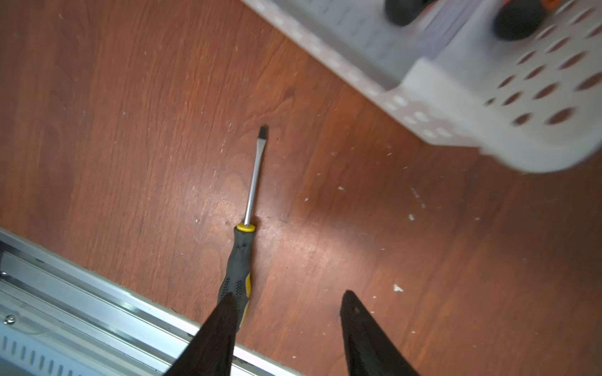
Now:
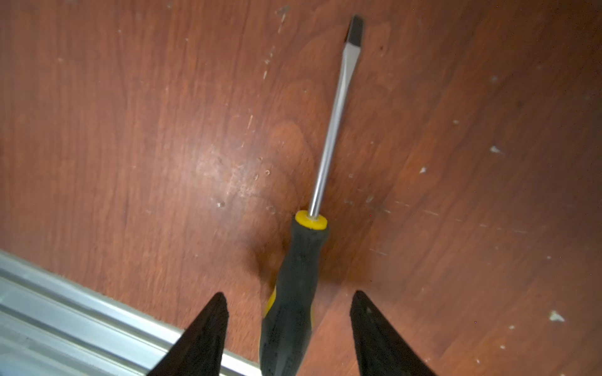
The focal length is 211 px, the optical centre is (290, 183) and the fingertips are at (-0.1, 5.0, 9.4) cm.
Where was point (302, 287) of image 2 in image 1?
[238, 266]
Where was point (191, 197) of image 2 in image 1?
[180, 216]
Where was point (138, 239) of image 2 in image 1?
[146, 244]
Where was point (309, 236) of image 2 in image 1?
[241, 235]
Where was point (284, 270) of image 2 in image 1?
[230, 257]
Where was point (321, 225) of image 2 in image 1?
[251, 229]
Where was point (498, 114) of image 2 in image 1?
[338, 170]
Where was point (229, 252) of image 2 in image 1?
[201, 251]
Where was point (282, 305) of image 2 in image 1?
[228, 278]
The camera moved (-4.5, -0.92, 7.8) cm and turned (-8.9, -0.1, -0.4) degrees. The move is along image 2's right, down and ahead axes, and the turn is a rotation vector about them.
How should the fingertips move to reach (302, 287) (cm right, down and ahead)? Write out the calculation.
In image 1: (238, 266)
Lens distortion: small
With the camera's turn undone = (238, 266) rotated by (8.9, 0.1, 0.4) degrees = (240, 230)
Parallax in x = 240 - 302 = -62 px
Pixels from centre = 240 - 290 = -50 px
Depth = (focal length * move right - pixels from centre * move ahead) / parallax = (211 * (-4.5) - (-50) * 7.8) / (-62) = (-949.5 - (-390)) / (-62) = -559.5 / (-62) = 9.0 cm
Right of the camera: about 0.5 cm
Down from the camera: about 4.2 cm
Offset = (right, down, depth) - fingertips = (0.5, 4.2, 9.0) - (-0.1, 5.0, 9.4) = (0.6, -0.8, -0.4) cm
Is that point where the fingertips would close? yes
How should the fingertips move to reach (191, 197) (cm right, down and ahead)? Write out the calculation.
In image 1: (180, 216)
Lens distortion: small, but non-square pixels can throw off triangulation
Depth by eye: about 10.6 cm
Right of the camera = (x - centre x) * depth / focal length = (191 - 290) * 10.6 / 211 = -5.0 cm
Down from the camera = (y - centre y) * depth / focal length = (197 - 183) * 10.6 / 211 = 0.7 cm
Offset = (right, down, depth) - fingertips = (-5.0, 0.7, 10.6) - (-0.1, 5.0, 9.4) = (-4.9, -4.3, 1.2) cm
Is that point where the fingertips would close? no
